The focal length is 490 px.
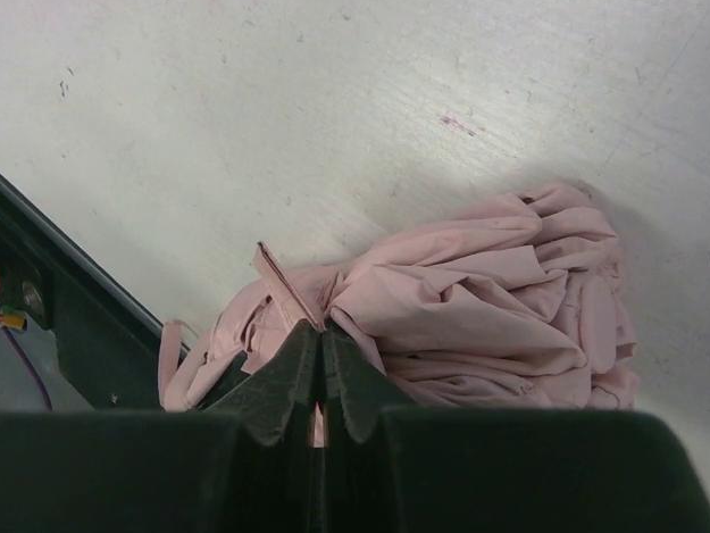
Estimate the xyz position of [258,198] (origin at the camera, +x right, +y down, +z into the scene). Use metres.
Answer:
(-0.042, -0.030, 0.213)

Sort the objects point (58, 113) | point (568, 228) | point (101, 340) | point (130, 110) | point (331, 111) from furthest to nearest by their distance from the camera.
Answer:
point (101, 340), point (58, 113), point (130, 110), point (331, 111), point (568, 228)

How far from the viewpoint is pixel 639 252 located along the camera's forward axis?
138mm

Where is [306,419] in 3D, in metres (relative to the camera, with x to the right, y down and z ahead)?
(-0.008, 0.024, 0.077)

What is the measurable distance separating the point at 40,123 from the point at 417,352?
0.936 ft

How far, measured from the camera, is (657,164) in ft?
0.420

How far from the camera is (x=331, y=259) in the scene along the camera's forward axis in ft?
0.663

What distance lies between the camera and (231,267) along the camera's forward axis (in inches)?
9.49

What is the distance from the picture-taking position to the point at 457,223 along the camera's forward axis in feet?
0.468

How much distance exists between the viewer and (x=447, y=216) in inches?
6.53

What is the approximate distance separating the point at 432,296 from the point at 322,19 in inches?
3.98

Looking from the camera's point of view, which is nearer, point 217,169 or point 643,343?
point 643,343

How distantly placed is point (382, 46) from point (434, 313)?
0.285ft

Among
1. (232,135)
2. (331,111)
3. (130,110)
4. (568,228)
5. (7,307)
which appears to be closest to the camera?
(568,228)

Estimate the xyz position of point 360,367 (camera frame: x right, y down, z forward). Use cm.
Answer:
(0.1, 2.0, 10.0)

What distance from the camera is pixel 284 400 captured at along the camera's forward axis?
8.2 cm

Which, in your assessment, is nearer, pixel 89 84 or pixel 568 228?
pixel 568 228

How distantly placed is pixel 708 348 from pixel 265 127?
0.163 meters

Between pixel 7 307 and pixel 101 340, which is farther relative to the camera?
pixel 7 307

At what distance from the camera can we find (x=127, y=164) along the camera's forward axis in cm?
25.7

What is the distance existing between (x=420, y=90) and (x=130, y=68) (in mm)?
151

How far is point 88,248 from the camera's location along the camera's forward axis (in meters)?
0.321
